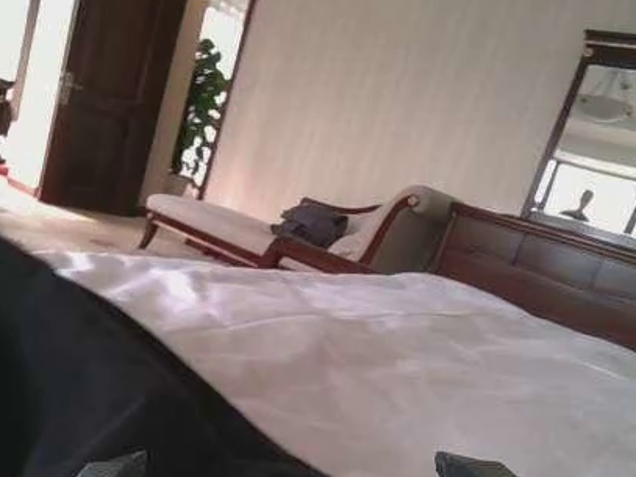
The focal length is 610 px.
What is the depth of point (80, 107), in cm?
466.5
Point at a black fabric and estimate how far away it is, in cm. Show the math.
Location: (313, 224)
Opposite edges: (282, 214), (344, 232)
Apparent span = √((344 - 282)² + (232 - 214)²) = 65 px
True span ≈ 38.6 cm
Depth = focal length · true span / apparent span = 610 · 38.6 / 65 = 362.2 cm
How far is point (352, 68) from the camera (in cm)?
397.9
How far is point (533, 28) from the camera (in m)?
3.31
